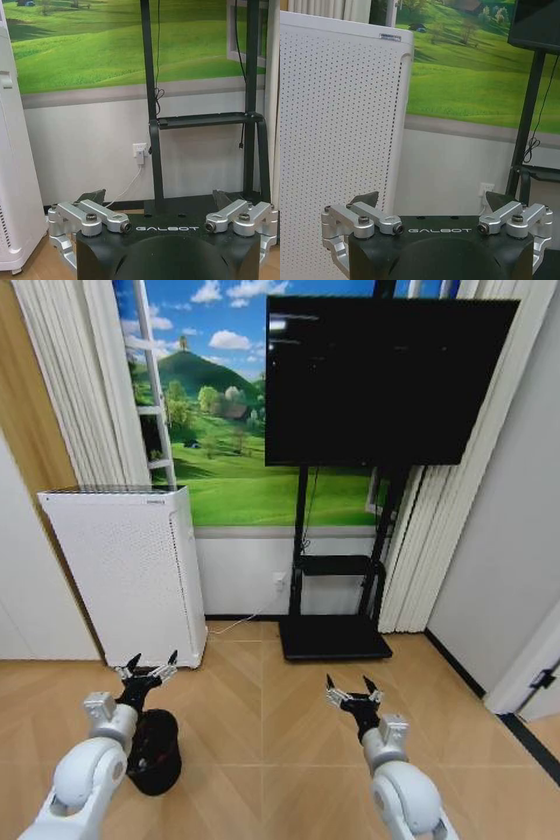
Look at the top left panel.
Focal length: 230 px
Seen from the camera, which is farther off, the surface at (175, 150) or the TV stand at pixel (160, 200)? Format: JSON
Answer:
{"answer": "surface at (175, 150)"}
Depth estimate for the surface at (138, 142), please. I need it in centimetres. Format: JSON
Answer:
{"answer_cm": 135.2}
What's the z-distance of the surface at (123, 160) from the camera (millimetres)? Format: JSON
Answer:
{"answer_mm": 1385}
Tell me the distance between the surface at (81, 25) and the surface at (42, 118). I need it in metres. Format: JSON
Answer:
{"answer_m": 0.563}
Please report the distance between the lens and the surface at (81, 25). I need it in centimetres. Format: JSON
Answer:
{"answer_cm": 121.1}
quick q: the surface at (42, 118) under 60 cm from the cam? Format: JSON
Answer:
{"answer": false}
